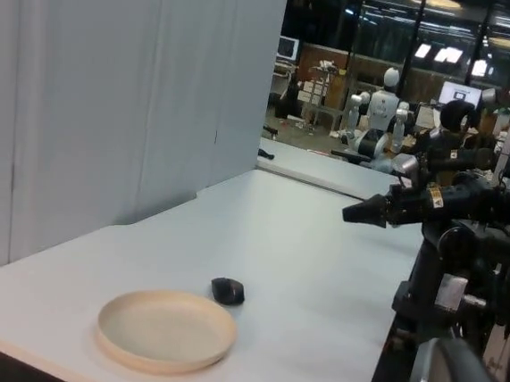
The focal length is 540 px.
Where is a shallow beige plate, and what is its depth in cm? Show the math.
Position in the image: (165, 331)
Endpoints: (96, 332), (237, 332)
Apparent size = 237 - 96 = 141 px
Physical size ~ 20.6 cm
Depth = focal length * physical size / apparent size = 540 * 20.6 / 141 = 78.9 cm
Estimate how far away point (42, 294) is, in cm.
85.4
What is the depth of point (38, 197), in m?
0.959
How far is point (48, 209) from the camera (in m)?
0.990
